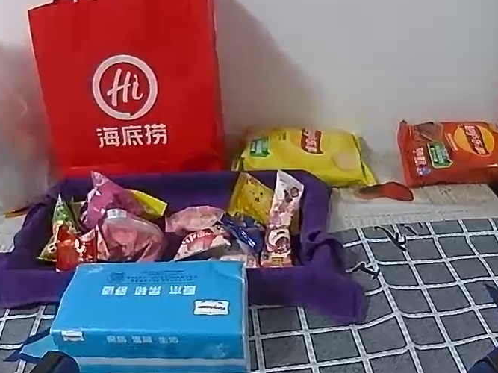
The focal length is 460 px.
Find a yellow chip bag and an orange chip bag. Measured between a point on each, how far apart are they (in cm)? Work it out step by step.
Yellow chip bag: pixel (330, 154), depth ≈ 62.1 cm
Orange chip bag: pixel (434, 151), depth ≈ 62.7 cm
Gap in the image plane ≈ 15.2 cm
Depth gap = 62.7 - 62.1 = 0.6 cm
Total distance = √(gap in the image plane² + depth gap²) = √(15.2² + 0.6²) = 15.2 cm
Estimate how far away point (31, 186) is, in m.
0.579
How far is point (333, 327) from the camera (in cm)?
40.2
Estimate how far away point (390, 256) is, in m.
0.478
